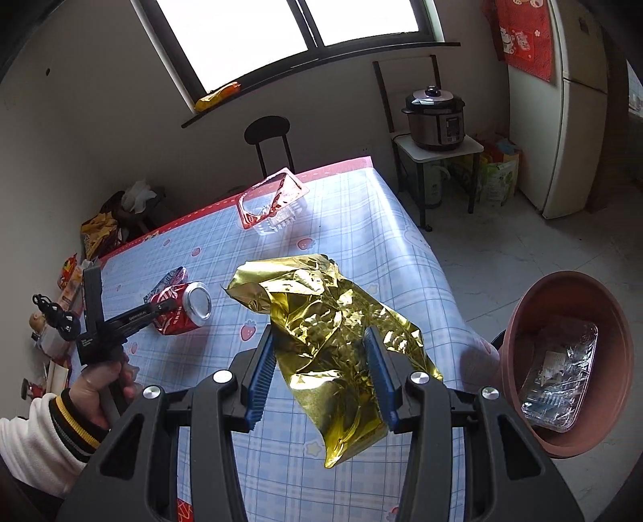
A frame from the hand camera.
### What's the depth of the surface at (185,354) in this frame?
33.1 centimeters

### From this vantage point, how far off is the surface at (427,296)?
23.3 centimeters

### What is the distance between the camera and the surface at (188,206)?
142.6 centimeters

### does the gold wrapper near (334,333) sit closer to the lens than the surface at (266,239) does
yes

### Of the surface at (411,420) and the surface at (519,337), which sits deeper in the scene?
the surface at (519,337)

